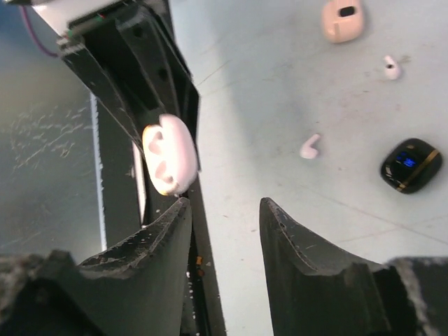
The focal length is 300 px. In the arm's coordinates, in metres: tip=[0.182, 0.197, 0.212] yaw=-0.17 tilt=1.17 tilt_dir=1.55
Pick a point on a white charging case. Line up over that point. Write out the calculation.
White charging case: pixel (168, 145)
Where the gripper would land: (290, 228)
Offset right in the image ≈ -0.056 m
Offset up in the image ≈ 0.050 m
Image right, in the arm's axes = (cos(yaw), sin(yaw)) = (cos(-0.17), sin(-0.17)) = (0.986, -0.169)
Image up, in the arm's axes = (-sin(yaw), cos(yaw)) = (0.169, 0.986)
Move = offset right × image right + offset up × image up = -0.056 × (0.986, -0.169) + 0.050 × (0.169, 0.986) = (-0.047, 0.059) m
New position = tip + move = (0.182, 0.197) + (-0.047, 0.059) = (0.135, 0.256) m
Length of the move = √((-0.047)² + 0.059²) = 0.075 m
Already lined up (within 0.02 m)? 0.075 ≥ 0.02, so no
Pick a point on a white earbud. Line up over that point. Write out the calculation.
White earbud: pixel (390, 69)
Where the gripper would land: (290, 228)
Offset right in the image ≈ 0.120 m
Offset up in the image ≈ 0.163 m
Image right, in the arm's axes = (cos(yaw), sin(yaw)) = (cos(-0.17), sin(-0.17)) = (0.986, -0.169)
Image up, in the arm's axes = (-sin(yaw), cos(yaw)) = (0.169, 0.986)
Move = offset right × image right + offset up × image up = 0.120 × (0.986, -0.169) + 0.163 × (0.169, 0.986) = (0.146, 0.140) m
New position = tip + move = (0.182, 0.197) + (0.146, 0.140) = (0.328, 0.337) m
Length of the move = √(0.146² + 0.140²) = 0.202 m
Already lined up (within 0.02 m)? 0.202 ≥ 0.02, so no
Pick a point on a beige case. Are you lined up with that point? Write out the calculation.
Beige case: pixel (346, 31)
Where the gripper would land: (290, 228)
Offset right in the image ≈ 0.081 m
Offset up in the image ≈ 0.216 m
Image right, in the arm's axes = (cos(yaw), sin(yaw)) = (cos(-0.17), sin(-0.17)) = (0.986, -0.169)
Image up, in the arm's axes = (-sin(yaw), cos(yaw)) = (0.169, 0.986)
Move = offset right × image right + offset up × image up = 0.081 × (0.986, -0.169) + 0.216 × (0.169, 0.986) = (0.116, 0.199) m
New position = tip + move = (0.182, 0.197) + (0.116, 0.199) = (0.298, 0.396) m
Length of the move = √(0.116² + 0.199²) = 0.230 m
Lined up (within 0.02 m)? 0.230 ≥ 0.02, so no
